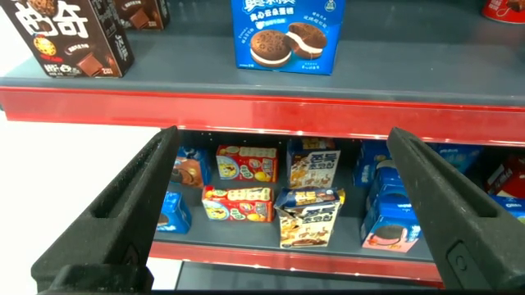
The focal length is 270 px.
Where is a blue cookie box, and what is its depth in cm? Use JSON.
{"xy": [259, 15], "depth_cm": 26.5}
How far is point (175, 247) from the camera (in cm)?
59.4
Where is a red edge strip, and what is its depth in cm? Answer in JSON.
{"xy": [232, 113], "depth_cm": 28.6}
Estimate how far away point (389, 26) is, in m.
0.385
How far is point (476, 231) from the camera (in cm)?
7.4
